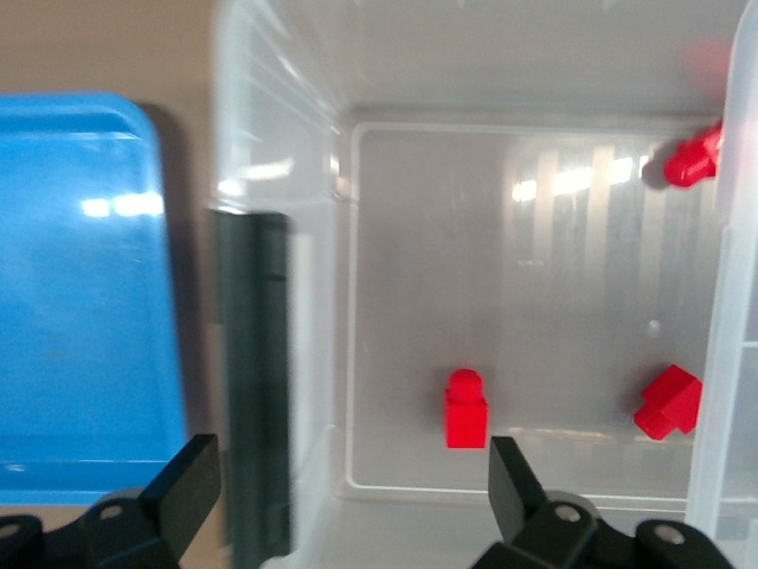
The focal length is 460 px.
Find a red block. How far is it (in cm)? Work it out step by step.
Pixel: (467, 409)
Edge pixels: (466, 369), (466, 447)
Size in the image = 447 - 369 = 78 px
True size: about 6.1 cm
Depth = focal length * true size / size in the image = 460 * 6.1 / 78 = 36.0 cm
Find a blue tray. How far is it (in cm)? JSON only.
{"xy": [92, 406], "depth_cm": 40.5}
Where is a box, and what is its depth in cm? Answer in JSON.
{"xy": [458, 154], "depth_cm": 35.4}
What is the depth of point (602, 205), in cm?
35.8
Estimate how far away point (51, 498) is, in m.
0.392
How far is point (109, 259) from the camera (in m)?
0.378
